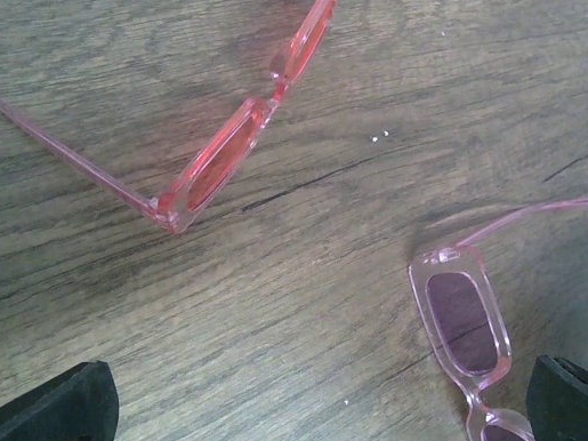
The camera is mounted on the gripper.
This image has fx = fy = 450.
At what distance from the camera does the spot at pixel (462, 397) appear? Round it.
Roughly 0.23 meters.
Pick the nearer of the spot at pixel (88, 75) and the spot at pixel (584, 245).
The spot at pixel (88, 75).
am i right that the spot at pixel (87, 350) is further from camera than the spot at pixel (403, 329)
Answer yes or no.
No.
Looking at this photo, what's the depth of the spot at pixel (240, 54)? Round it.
Roughly 0.22 meters.
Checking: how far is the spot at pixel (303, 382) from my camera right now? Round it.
Roughly 0.20 meters.
